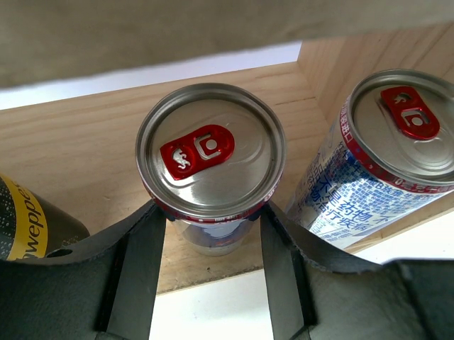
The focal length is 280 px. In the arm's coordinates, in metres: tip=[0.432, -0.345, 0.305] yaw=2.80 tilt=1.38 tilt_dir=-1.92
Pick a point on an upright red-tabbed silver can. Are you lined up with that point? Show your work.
Upright red-tabbed silver can: at (211, 152)
Going straight down, the gripper lands at: (214, 204)
Gap right in the image: about -0.002 m
Gap up in the image: about 0.003 m
Image right, in the arm's axes = (cos(yaw), sin(yaw)) = (cos(2.80), sin(2.80)) = (-0.942, 0.335)
Image up, in the arm's axes = (-sin(yaw), cos(yaw)) = (-0.335, -0.942)
Move = gap right * image right + gap up * image up = -0.002 * (-0.942, 0.335) + 0.003 * (-0.335, -0.942) = (0.001, -0.003) m
New position = tip + move = (0.432, -0.345) + (0.001, -0.003) = (0.433, -0.348) m
Length of the move = sqrt(0.001^2 + (-0.003)^2) = 0.003 m
Lined up (within 0.02 m)? 0.003 < 0.02, so yes
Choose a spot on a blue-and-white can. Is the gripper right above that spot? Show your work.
Blue-and-white can: at (355, 191)
Going straight down, the gripper lands at: (214, 204)
Gap right in the image: about 0.057 m
Gap up in the image: about -0.008 m (as if seen from straight overhead; perspective puts the point's pixel above the landing spot)
Image right, in the arm's axes = (cos(yaw), sin(yaw)) = (cos(2.80), sin(2.80)) = (-0.942, 0.335)
Image up, in the arm's axes = (-sin(yaw), cos(yaw)) = (-0.335, -0.942)
Move = gap right * image right + gap up * image up = 0.057 * (-0.942, 0.335) + (-0.008) * (-0.335, -0.942) = (-0.051, 0.027) m
New position = tip + move = (0.432, -0.345) + (-0.051, 0.027) = (0.381, -0.318) m
Length of the move = sqrt((-0.051)^2 + 0.027^2) = 0.058 m
Lined up (within 0.02 m)? 0.058 >= 0.02, so no
